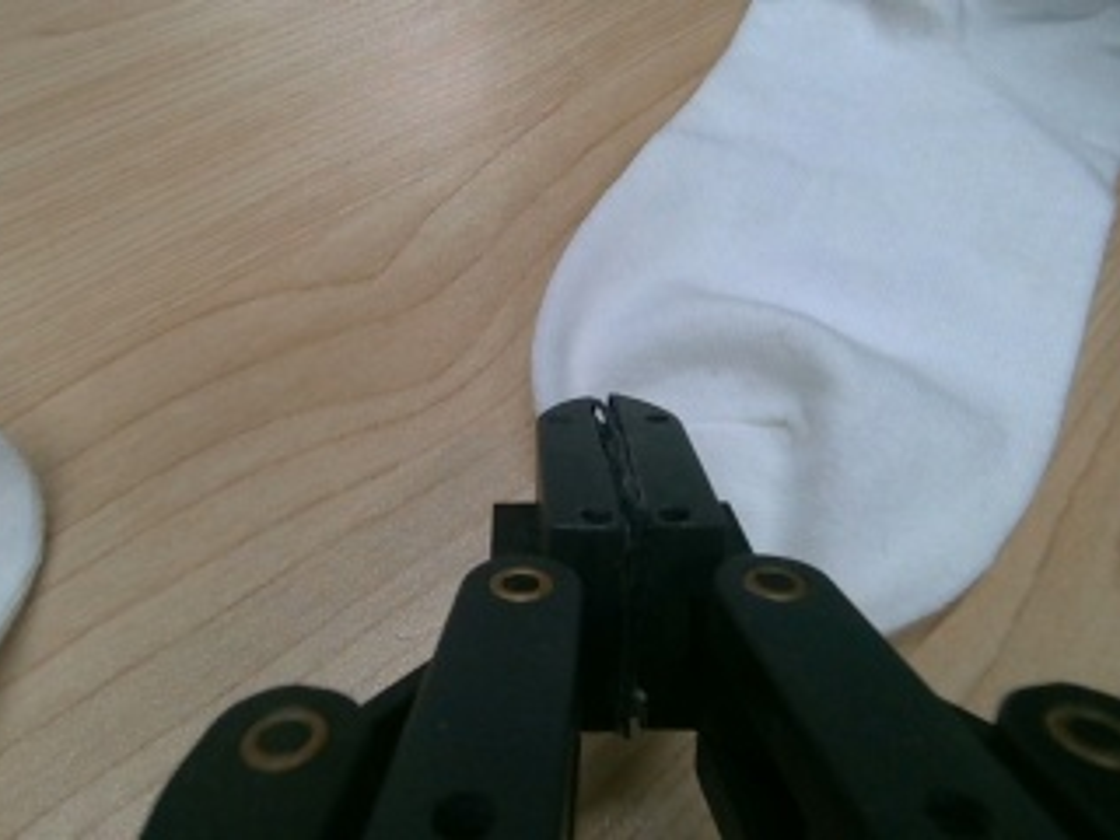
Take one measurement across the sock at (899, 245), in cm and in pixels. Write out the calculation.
Physical span: about 8.2 cm
Edges: (684, 110), (1075, 356)
Span in the image = sqrt((1075 - 684)^2 + (356 - 110)^2) = 462 px
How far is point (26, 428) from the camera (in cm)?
11.9
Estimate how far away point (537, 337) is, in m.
0.12
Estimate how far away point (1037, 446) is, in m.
0.11
